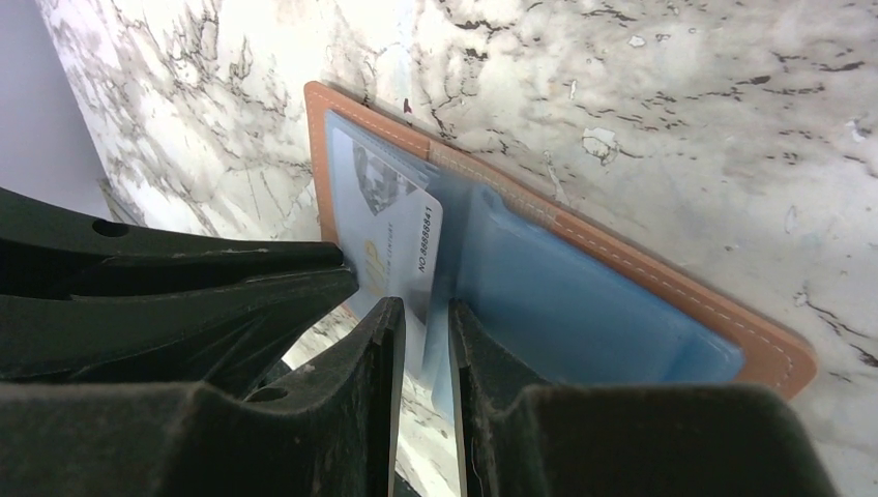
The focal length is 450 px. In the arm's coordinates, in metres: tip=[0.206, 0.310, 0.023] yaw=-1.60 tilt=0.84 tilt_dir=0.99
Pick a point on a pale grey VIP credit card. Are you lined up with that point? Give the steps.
Pale grey VIP credit card: pixel (388, 212)
Going straight down, the gripper lands at: (432, 304)
Error right in the image ~ -0.017 m
Error up in the image ~ 0.029 m
Image right, in the arm's axes = (cos(yaw), sin(yaw)) = (cos(-1.60), sin(-1.60)) = (-0.029, -1.000)
Image up, in the arm's axes = (-sin(yaw), cos(yaw)) = (1.000, -0.029)
Move = error right * image right + error up * image up = -0.017 * (-0.029, -1.000) + 0.029 * (1.000, -0.029) = (0.029, 0.016) m
New position = tip + move = (0.206, 0.310) + (0.029, 0.016) = (0.235, 0.326) m
Distance to move = sqrt(0.029**2 + 0.016**2) = 0.033 m
Lined up (within 0.02 m)? 0.033 >= 0.02, so no
